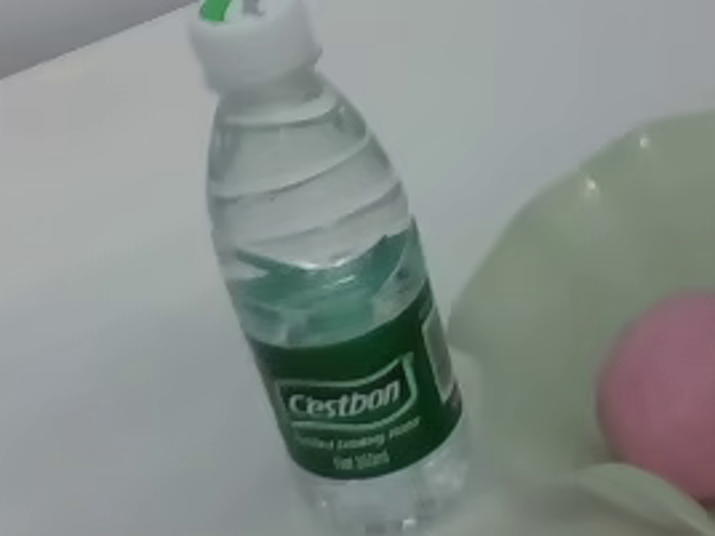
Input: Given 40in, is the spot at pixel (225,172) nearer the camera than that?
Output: Yes
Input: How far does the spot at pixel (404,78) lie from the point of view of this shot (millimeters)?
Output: ~775mm
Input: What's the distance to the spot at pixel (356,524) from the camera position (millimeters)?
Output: ~509mm
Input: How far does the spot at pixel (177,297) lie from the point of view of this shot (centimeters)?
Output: ~66.2cm
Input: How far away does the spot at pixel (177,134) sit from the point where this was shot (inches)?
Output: ~30.8in
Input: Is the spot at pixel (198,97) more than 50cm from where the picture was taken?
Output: Yes
